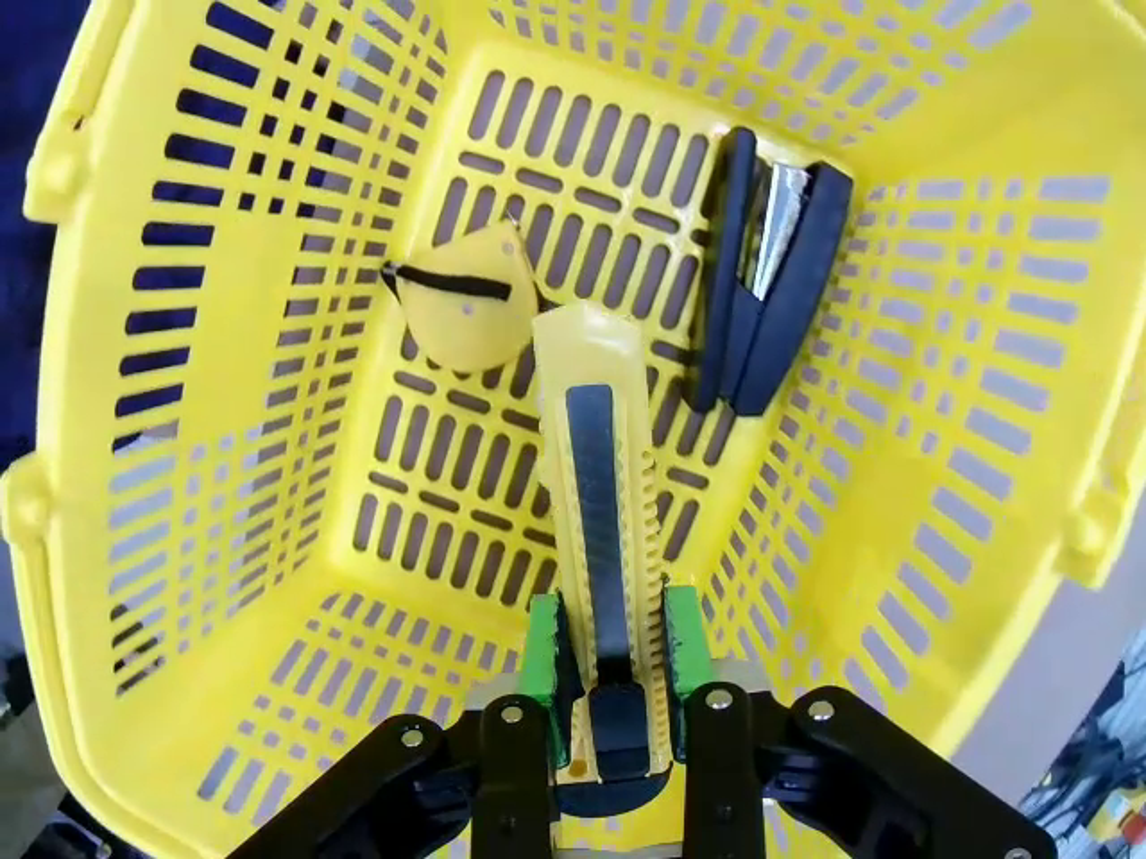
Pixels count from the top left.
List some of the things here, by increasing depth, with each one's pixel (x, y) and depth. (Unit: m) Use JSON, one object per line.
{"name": "yellow plastic basket", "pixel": [251, 528], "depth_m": 0.244}
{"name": "black stapler", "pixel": [778, 229], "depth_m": 0.252}

